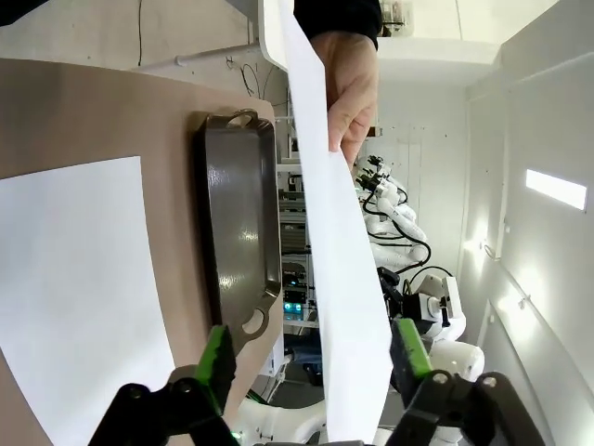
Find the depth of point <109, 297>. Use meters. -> About 0.299 meters.
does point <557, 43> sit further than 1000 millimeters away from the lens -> yes
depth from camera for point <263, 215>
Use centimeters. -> Roughly 70.5 centimeters from the viewpoint.
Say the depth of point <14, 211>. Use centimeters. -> It's 18.7 centimeters away.
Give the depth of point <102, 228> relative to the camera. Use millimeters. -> 288 millimeters, roughly.
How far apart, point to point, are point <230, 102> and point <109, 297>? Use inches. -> Around 15.3 inches, point to point.
